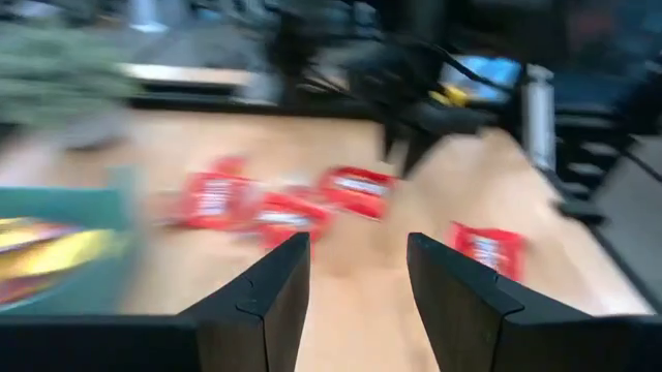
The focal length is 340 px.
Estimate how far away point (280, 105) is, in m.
0.544
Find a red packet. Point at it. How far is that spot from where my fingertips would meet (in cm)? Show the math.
Where the fingertips would meet: at (365, 248), depth ≈ 11.0 cm
Red packet: at (492, 246), depth ≈ 34.2 cm
Ahead = object depth − fingertip depth = 34.2 − 11.0 = 23.2 cm
Right of the fingertips ≈ 15.3 cm
Down from the fingertips ≈ 4.0 cm
Total distance = √(ahead² + right² + down²) = √(23.2² + 15.3² + 4.0²) = 28.1 cm
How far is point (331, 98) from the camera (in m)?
0.563
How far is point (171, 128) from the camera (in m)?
0.499
